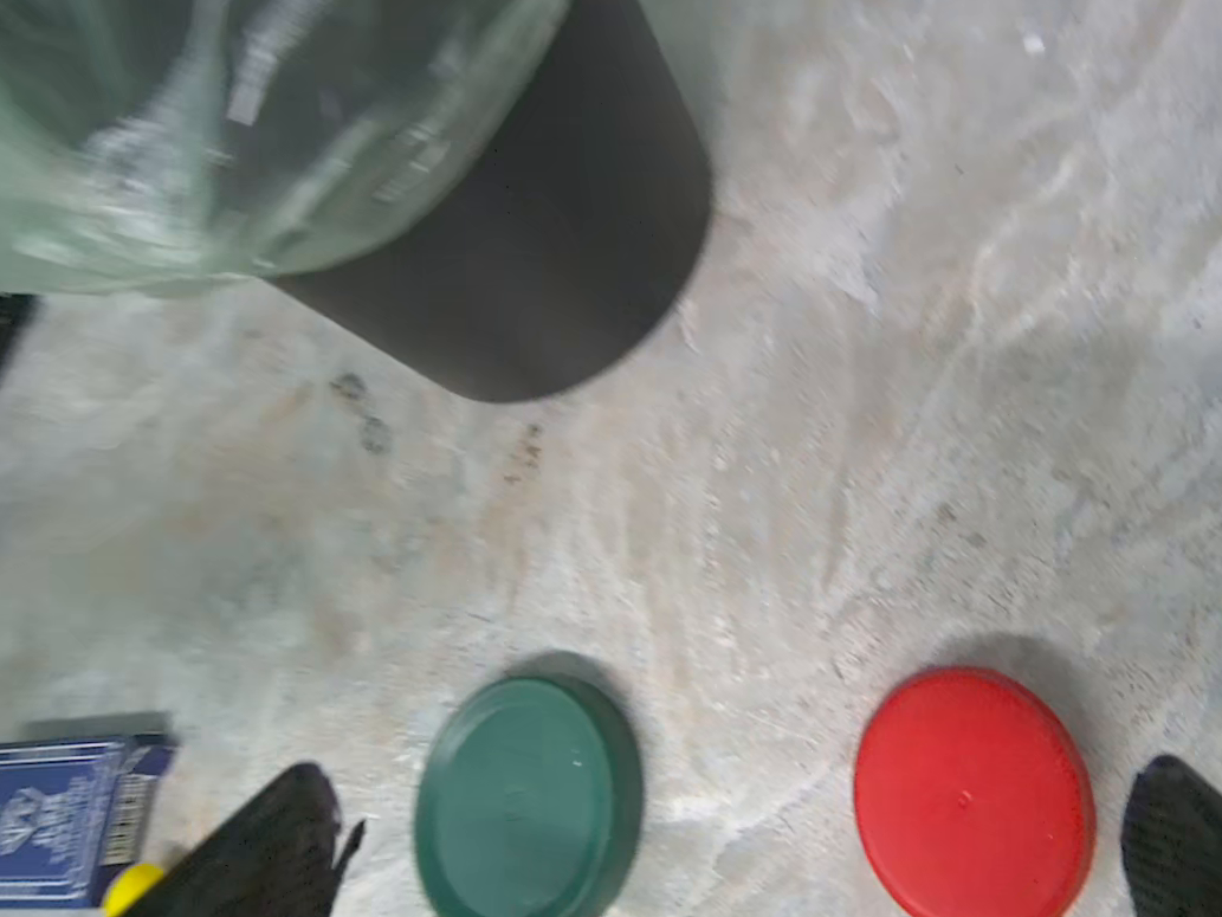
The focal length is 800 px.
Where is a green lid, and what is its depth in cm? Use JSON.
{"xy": [531, 793], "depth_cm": 27.8}
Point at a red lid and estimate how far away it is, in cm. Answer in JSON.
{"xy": [972, 798], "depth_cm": 23.0}
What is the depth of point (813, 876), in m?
0.257
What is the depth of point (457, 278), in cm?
28.2
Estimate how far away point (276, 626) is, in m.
0.351
